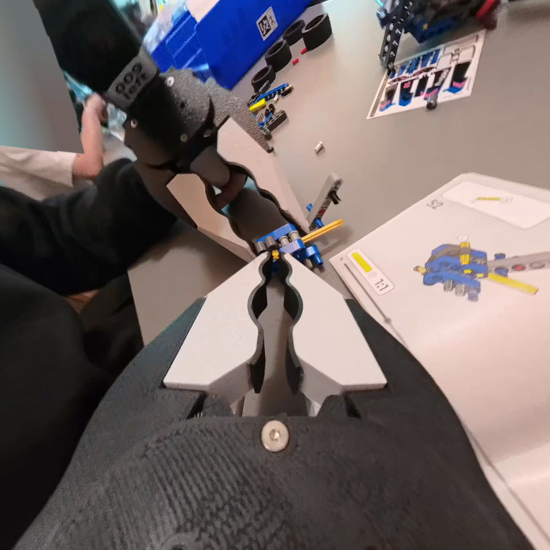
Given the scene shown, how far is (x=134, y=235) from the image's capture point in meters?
0.302

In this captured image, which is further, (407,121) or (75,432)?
(407,121)

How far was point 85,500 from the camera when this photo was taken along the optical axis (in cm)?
4.1

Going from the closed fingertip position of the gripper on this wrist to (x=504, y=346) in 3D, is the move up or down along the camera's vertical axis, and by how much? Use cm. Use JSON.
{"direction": "down", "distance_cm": 4.3}

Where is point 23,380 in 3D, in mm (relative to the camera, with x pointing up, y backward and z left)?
(-82, -178, 194)

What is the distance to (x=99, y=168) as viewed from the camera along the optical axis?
0.894 meters

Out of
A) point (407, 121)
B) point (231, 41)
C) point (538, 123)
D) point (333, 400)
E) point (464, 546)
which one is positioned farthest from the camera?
point (231, 41)

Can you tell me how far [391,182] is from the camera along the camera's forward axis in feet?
0.590

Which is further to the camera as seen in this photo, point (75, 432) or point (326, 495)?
point (75, 432)

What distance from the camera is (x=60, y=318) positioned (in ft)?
0.785

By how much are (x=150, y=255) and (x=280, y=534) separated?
0.341 meters

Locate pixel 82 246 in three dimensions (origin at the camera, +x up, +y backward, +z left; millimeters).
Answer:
(38, -302, 252)

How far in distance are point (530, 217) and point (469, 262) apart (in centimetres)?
3.4

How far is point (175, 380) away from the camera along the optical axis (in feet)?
0.211

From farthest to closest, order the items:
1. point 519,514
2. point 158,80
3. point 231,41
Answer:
1. point 231,41
2. point 158,80
3. point 519,514

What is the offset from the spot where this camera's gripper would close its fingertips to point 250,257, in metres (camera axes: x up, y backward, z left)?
(-0.001, -0.024, 0.019)

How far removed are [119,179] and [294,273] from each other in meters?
0.261

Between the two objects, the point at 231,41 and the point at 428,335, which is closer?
the point at 428,335

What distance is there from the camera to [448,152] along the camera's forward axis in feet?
0.547

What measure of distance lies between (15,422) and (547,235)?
0.329 meters

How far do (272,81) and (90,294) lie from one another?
512 mm

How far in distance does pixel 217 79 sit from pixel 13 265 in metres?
0.455

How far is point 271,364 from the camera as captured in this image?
16.1cm

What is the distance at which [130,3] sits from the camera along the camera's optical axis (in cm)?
117.1

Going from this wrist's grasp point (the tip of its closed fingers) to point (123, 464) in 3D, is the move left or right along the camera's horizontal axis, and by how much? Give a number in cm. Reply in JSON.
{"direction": "left", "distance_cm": 3.0}

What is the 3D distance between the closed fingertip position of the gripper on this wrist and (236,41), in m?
0.514

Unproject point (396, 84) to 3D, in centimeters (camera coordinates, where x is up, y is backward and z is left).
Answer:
(18.9, -22.8, -12.0)
